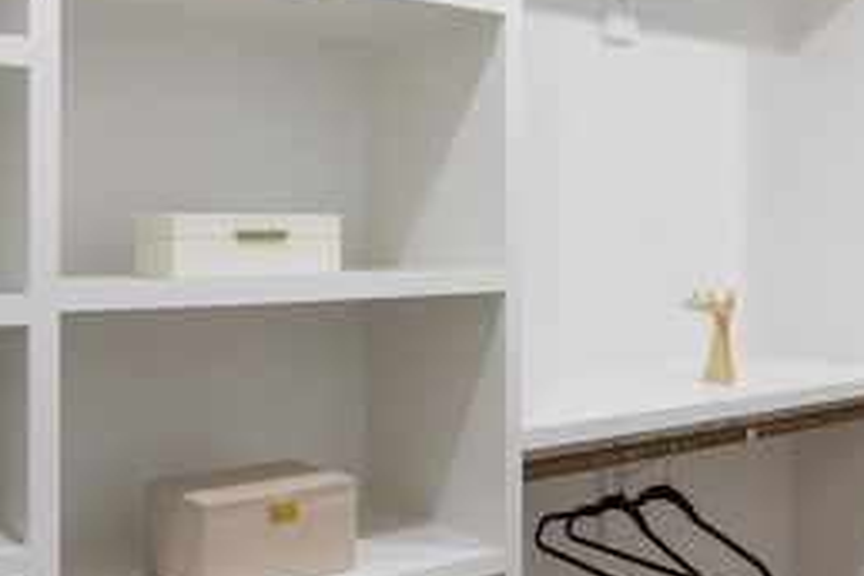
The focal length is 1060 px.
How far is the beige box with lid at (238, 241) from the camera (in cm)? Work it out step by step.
Edge pixels: (134, 245), (343, 245)
Actual span ≈ 27.2 cm
Span in pixels = 343 − 134 = 209 px
Depth = focal length × actual span ÷ span in pixels = 1060 × 27.2 ÷ 209 = 138.0 cm
